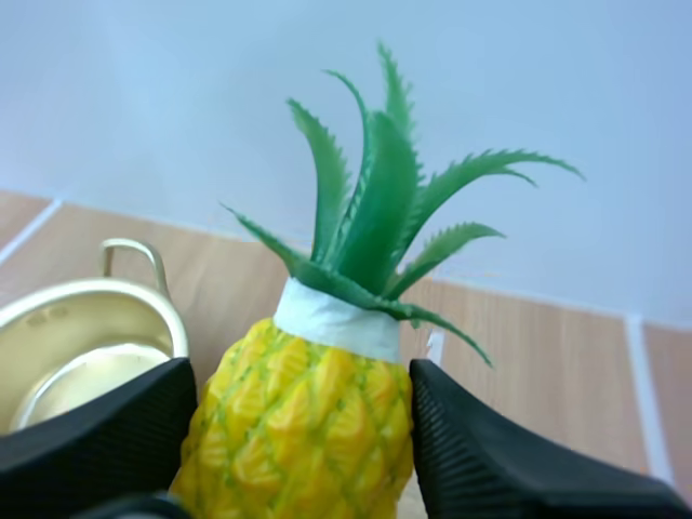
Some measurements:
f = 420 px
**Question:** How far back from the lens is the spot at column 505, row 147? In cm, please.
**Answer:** 27.5 cm

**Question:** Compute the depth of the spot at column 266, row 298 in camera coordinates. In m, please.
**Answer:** 0.396 m

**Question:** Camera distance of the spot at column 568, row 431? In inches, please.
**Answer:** 12.2 in

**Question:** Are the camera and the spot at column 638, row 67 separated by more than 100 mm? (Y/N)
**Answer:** Y

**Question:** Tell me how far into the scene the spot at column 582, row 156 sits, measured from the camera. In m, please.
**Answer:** 0.263 m

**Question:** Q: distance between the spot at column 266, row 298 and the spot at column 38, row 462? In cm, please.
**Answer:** 33.4 cm

